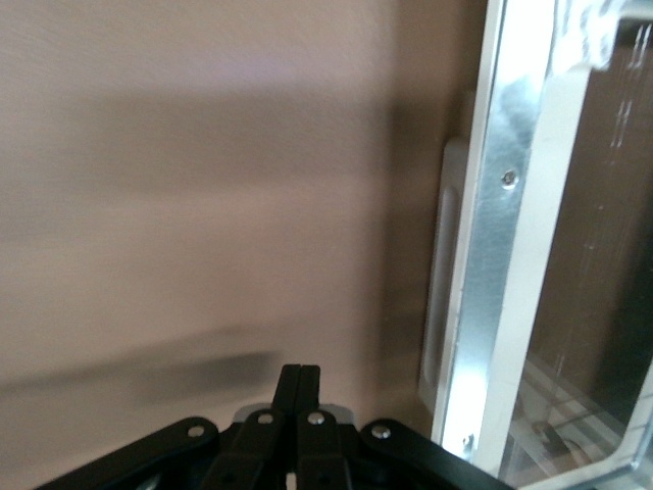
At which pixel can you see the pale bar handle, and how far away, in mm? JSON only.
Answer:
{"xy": [444, 265], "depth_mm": 178}

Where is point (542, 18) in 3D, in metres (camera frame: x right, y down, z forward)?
(0.065, -0.070, 0.119)

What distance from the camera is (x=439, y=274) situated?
18.1cm

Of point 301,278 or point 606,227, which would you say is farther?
point 606,227

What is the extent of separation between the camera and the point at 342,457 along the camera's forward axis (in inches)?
3.29

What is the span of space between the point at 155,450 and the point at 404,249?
0.413 feet

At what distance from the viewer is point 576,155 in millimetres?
197

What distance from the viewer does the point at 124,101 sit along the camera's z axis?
0.127 meters

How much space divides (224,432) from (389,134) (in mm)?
123

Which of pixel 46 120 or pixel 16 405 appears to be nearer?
pixel 46 120

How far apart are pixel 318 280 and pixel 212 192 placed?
0.058m

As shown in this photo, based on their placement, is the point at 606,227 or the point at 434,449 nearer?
the point at 434,449

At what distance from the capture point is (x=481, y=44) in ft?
0.528

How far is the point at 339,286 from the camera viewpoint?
0.177m

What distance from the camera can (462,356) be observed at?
163mm

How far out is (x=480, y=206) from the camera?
5.49 inches

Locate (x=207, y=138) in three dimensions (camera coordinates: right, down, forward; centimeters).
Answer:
(-4.4, -3.8, 13.9)

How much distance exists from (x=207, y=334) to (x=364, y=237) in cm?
7.8
